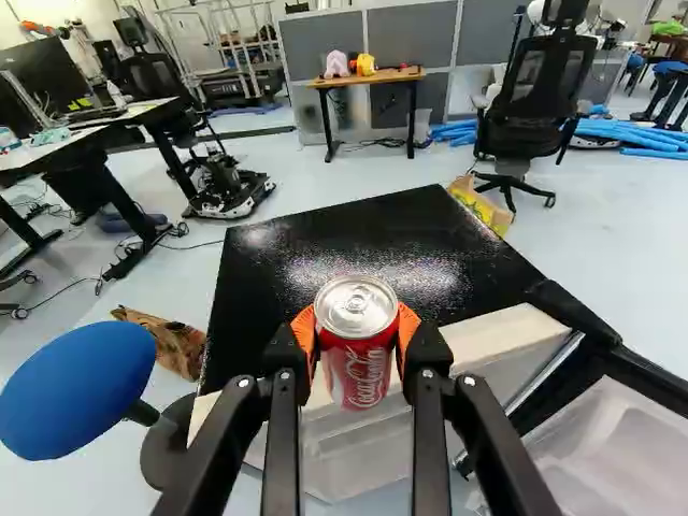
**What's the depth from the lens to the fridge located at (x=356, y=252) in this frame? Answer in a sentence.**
In camera coordinates, the fridge located at (x=356, y=252) has a depth of 17.0 in.

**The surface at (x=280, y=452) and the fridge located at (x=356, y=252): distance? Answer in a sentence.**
In the real scene, the surface at (x=280, y=452) and the fridge located at (x=356, y=252) are separated by 13.9 in, point to point.

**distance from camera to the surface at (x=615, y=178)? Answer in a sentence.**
In camera coordinates, the surface at (x=615, y=178) has a depth of 81.0 in.

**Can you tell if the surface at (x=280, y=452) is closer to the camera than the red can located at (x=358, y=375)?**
yep

